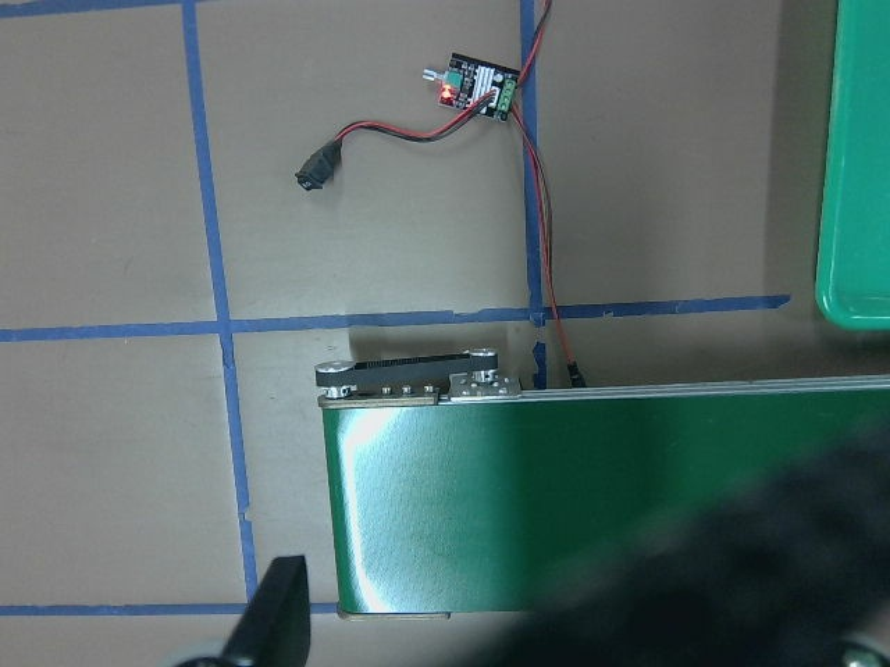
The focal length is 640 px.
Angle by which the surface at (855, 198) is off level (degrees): 4
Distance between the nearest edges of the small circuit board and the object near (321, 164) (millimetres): 77
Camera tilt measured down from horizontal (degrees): 80
